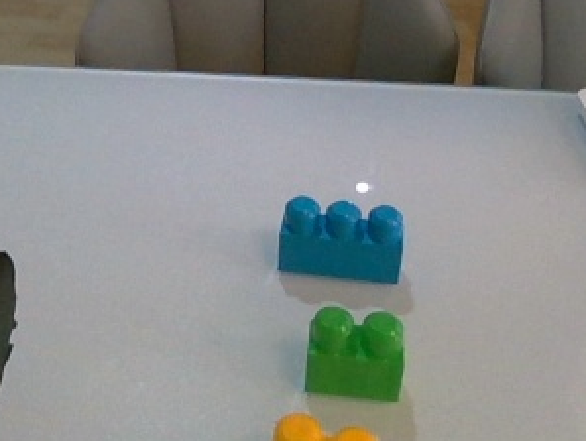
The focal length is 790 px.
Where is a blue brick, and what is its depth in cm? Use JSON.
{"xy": [333, 243], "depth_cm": 60.0}
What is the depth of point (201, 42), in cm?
102.9
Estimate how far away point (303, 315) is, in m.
0.587
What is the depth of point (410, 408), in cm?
51.5
